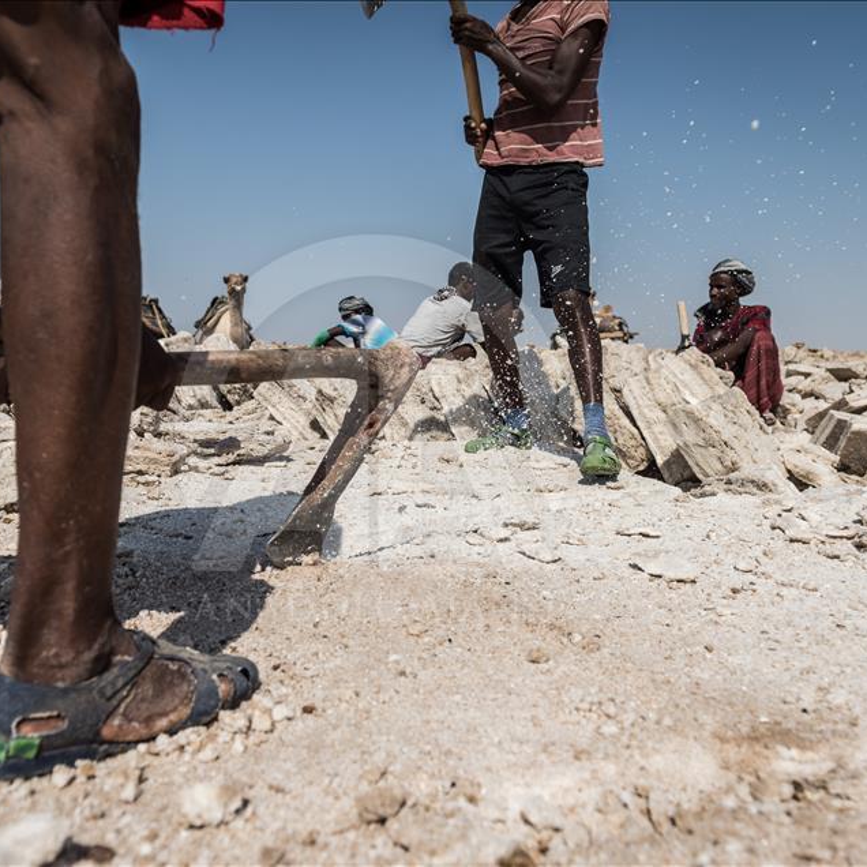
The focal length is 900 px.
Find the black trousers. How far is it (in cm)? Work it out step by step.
Pixel: (533, 229)
Edge pixels: (511, 303), (551, 162)
Span in pixels = sqrt((551 - 511)^2 + (303 - 162)^2) = 147 px
Physical span ≈ 43.2 cm
Distance = focal length * physical span / span in pixels = 900 * 43.2 / 147 = 264.5 cm
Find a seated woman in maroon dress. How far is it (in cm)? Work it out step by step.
Pixel: (740, 337)
Edge pixels: (715, 266), (772, 423)
Span in pixels = sqrt((772 - 715)^2 + (423 - 266)^2) = 167 px
Physical span ≈ 76.7 cm
Distance = focal length * physical span / span in pixels = 900 * 76.7 / 167 = 413.4 cm
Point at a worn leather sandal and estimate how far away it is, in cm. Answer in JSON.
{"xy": [83, 710], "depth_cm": 95.3}
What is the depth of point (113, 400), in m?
0.951
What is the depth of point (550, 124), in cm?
262.8
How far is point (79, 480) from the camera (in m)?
0.926
